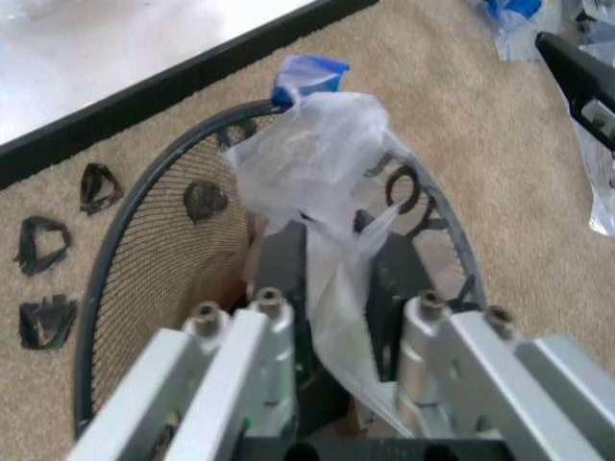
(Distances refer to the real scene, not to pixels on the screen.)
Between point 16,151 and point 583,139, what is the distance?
96.0cm

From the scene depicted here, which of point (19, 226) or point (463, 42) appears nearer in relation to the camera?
point (19, 226)

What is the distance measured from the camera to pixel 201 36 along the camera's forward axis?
1.578 feet

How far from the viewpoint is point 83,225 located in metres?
0.447

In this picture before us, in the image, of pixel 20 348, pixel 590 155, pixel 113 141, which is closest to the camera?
pixel 20 348

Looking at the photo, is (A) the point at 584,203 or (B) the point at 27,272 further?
(A) the point at 584,203

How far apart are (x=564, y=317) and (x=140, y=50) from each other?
713 millimetres

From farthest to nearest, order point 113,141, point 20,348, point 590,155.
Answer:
point 590,155
point 113,141
point 20,348

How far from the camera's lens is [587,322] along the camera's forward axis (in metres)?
0.501

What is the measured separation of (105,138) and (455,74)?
654 mm

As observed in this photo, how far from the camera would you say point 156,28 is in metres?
0.430

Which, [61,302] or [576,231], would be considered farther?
[576,231]

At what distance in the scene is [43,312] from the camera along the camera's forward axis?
1.324ft

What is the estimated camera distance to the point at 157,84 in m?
0.481

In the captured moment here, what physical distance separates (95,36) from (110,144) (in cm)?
13.4

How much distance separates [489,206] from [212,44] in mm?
513

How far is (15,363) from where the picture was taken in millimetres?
381

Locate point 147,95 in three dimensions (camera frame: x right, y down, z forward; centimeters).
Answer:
(-24.9, -16.2, 48.4)

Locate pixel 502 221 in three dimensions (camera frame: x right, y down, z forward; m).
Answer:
(0.338, -0.017, 0.541)

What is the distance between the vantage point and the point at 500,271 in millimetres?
510

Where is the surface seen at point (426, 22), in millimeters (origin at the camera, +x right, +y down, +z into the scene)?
(260, -346, 678)

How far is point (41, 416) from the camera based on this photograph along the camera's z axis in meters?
0.368

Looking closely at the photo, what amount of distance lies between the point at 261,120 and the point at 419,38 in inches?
22.57
